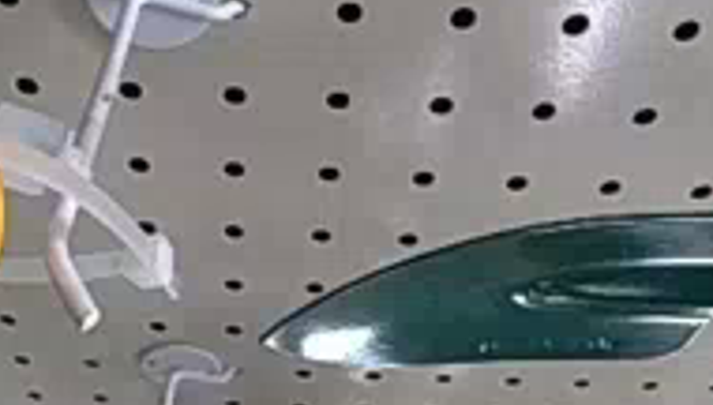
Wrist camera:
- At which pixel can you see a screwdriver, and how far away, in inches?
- I don't see the screwdriver anywhere in the frame.
